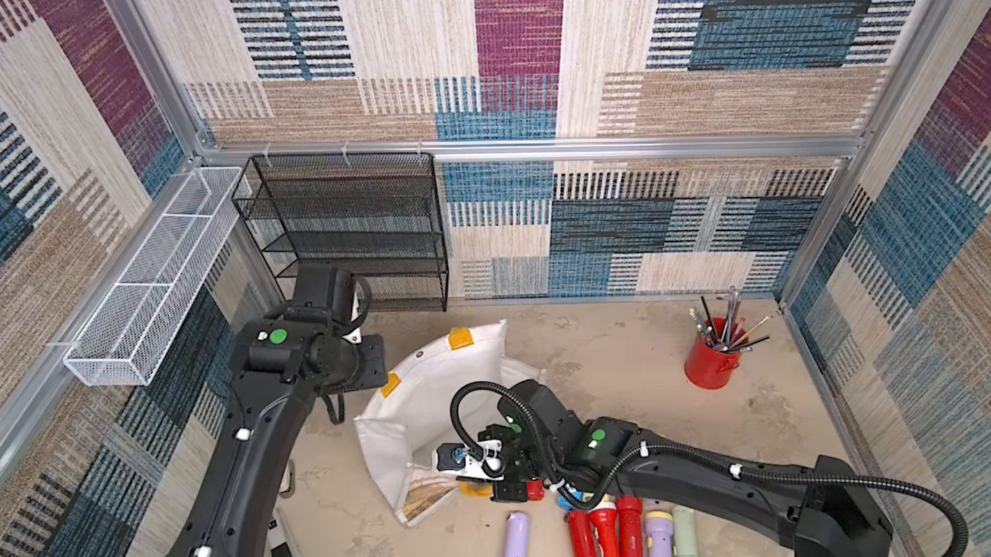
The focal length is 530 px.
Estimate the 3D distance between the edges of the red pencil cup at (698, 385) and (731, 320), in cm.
14.7
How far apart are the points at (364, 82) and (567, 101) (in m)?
0.34
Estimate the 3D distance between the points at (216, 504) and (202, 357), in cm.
64.9
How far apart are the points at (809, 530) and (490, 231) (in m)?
0.85
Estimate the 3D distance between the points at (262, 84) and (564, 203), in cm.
57.6
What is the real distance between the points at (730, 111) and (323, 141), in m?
0.72
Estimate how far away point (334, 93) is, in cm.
88.7
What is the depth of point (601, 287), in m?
1.26
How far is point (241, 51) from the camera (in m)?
0.83
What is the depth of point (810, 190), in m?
1.06
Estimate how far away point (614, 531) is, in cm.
86.9
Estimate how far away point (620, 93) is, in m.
0.90
